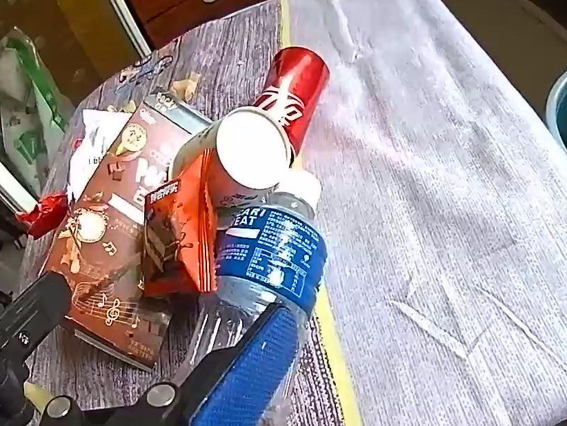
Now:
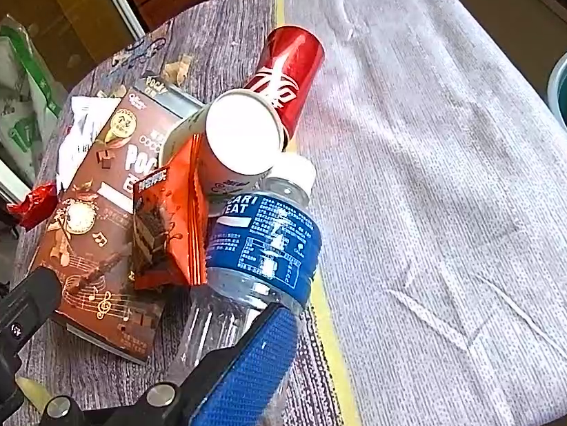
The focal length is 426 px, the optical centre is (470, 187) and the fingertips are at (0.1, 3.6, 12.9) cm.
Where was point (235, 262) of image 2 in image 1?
[244, 271]
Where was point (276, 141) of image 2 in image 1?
[283, 157]
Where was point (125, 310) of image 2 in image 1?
[134, 317]
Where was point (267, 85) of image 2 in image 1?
[274, 103]
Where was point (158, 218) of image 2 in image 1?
[169, 228]
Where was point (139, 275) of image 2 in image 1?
[149, 283]
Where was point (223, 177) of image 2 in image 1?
[232, 191]
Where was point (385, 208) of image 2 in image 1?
[388, 223]
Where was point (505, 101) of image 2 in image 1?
[504, 120]
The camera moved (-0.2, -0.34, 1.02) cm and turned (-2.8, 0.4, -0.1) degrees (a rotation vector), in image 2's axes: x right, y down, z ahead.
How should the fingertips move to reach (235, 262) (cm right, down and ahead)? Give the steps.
In image 1: (244, 271)
Lens distortion: too large to triangulate
Depth ≈ 18.5 cm
Right of the camera ≈ -11.6 cm
Down from the camera ≈ 3.7 cm
From the fingertips = (right, down, depth) - fingertips = (-11.6, 3.7, 18.5) - (0.1, 3.6, 12.9) = (-11.7, 0.1, 5.6) cm
Would the fingertips close on that exact spot? no
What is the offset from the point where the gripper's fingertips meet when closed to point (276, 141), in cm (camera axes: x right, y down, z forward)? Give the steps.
In image 1: (283, 157)
Lens distortion: too large to triangulate
Depth ≈ 23.8 cm
Right of the camera ≈ -11.7 cm
Down from the camera ≈ -2.8 cm
From the fingertips = (right, down, depth) - fingertips = (-11.7, -2.8, 23.8) - (0.1, 3.6, 12.9) = (-11.8, -6.4, 10.9) cm
Would the fingertips close on that exact spot? no
